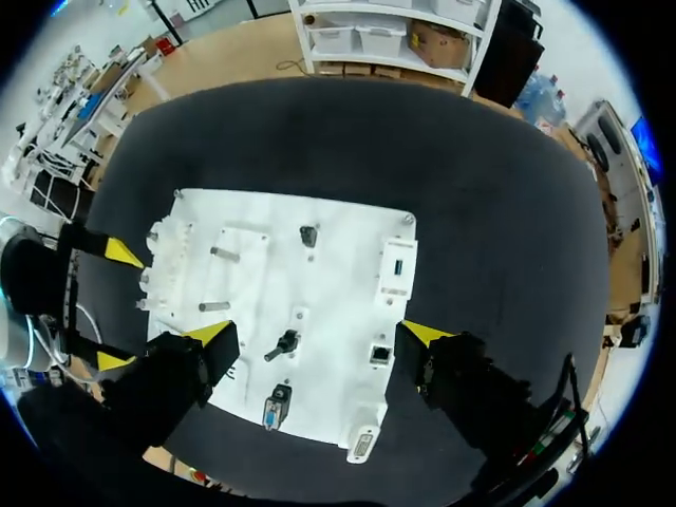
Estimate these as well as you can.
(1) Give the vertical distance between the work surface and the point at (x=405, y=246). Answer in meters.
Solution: 0.026 metres.
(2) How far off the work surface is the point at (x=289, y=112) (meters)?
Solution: 0.000 metres.
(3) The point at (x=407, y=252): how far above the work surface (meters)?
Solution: 0.026 metres.
